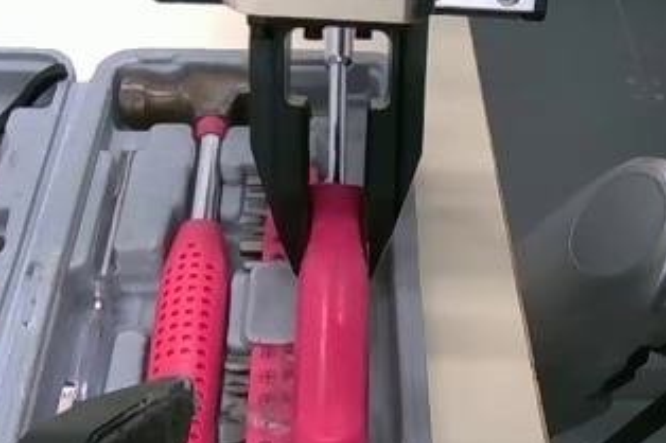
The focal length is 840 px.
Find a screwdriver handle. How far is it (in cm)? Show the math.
Location: (331, 342)
Edges: (298, 330), (370, 332)
Span in the image = sqrt((370 - 298)**2 + (332 - 330)**2) = 72 px
Real span ~ 2.0 cm
Depth = focal length * real span / span in the image = 840 * 2.0 / 72 = 23.3 cm
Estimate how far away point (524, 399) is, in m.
0.254
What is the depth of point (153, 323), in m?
0.250
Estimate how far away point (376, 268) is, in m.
0.273
